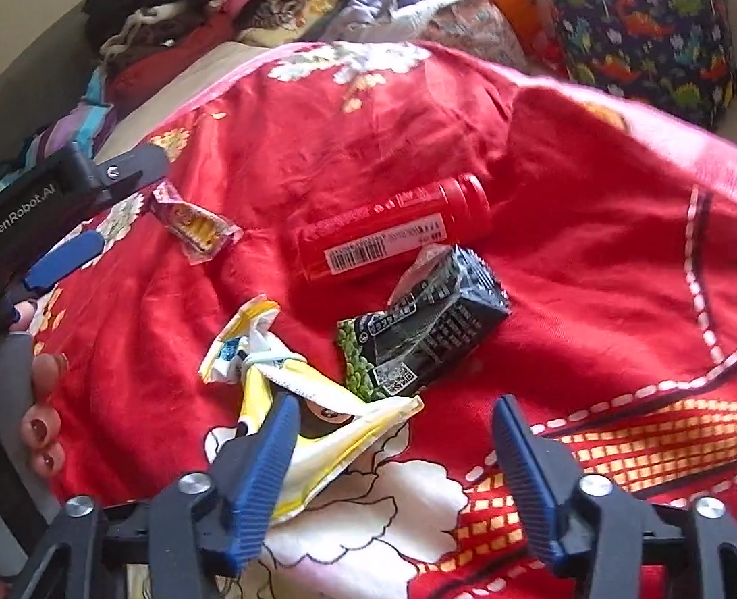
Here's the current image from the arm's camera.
Say how far the spot at (730,137) is from the spot at (389,44). I need it in mm. Reply in plain English. -> roughly 1020 mm
What's the range from the camera to the spot at (488,140)? I need it in mm. Reply in plain English. -> The depth is 215 mm.
What's the distance between the spot at (154,479) and the spot at (594,508)? I need it in mm. Reply in plain English. -> Roughly 172 mm.
Find the depth of the spot at (308,505). I need it in mm. Reply in plain English. -> The depth is 131 mm.
What's the camera's distance to the spot at (594,508)? I need it in mm. Reply in plain English. -> The camera is 66 mm from the spot at (594,508).
the spot at (154,479) further than 300 mm from cam -> no
Between the spot at (526,591) and the spot at (730,137), which is nearer the lens? Reply in plain English. -> The spot at (526,591) is closer.
